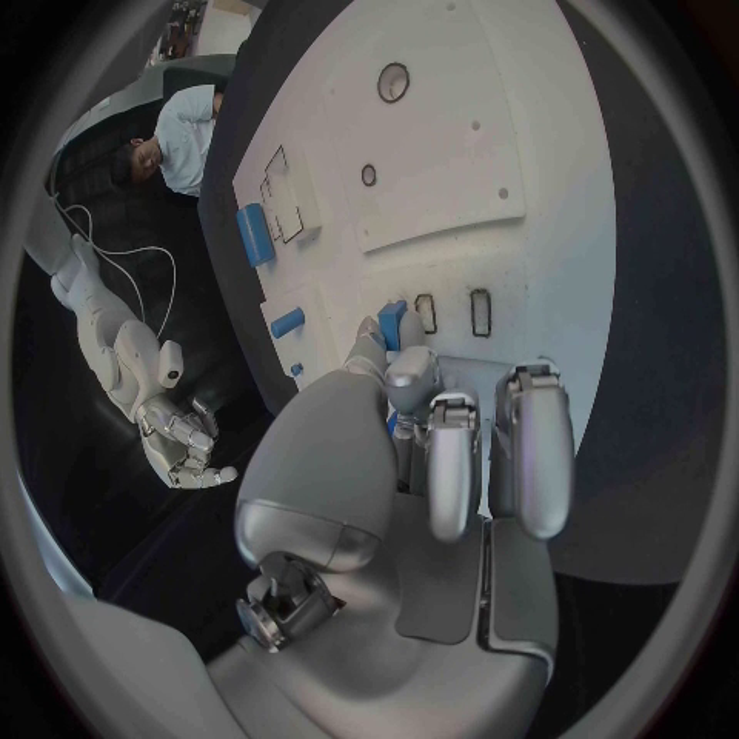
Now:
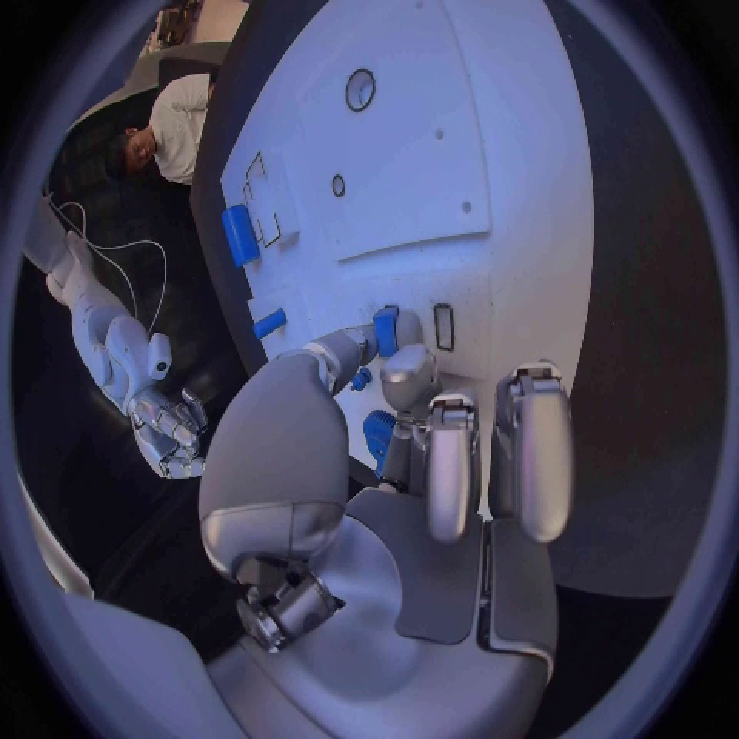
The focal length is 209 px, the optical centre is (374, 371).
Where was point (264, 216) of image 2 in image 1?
[283, 212]
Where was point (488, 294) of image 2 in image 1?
[524, 278]
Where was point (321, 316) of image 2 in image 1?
[343, 313]
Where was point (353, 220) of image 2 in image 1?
[384, 209]
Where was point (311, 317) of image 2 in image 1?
[332, 315]
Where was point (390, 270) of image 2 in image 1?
[422, 259]
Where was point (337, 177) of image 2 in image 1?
[368, 167]
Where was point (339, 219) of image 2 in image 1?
[369, 209]
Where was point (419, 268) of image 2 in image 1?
[454, 256]
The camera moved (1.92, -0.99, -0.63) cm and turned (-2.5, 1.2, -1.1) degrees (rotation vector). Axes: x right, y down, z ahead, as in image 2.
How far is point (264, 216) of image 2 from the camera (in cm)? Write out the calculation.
Same point in image 1: (283, 212)
Lens distortion: too large to triangulate
Depth ~ 15.8 cm
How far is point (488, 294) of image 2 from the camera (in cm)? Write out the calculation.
Same point in image 1: (524, 278)
Lens distortion: too large to triangulate
Depth ~ 9.7 cm
